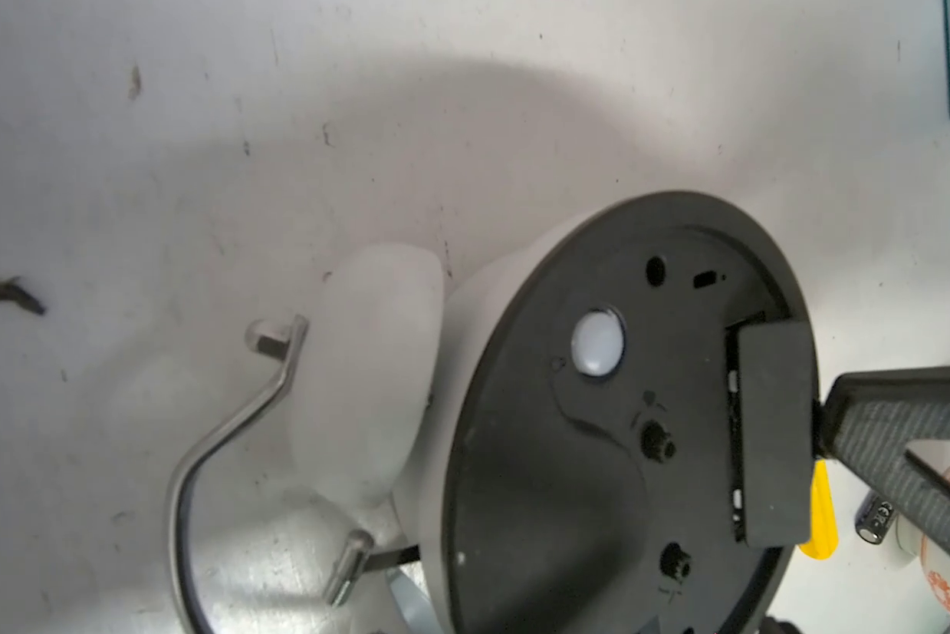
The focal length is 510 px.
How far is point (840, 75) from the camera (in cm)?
25.0
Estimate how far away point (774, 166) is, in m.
0.229
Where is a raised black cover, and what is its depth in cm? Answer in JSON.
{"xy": [773, 432], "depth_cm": 12.9}
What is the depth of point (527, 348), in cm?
10.0
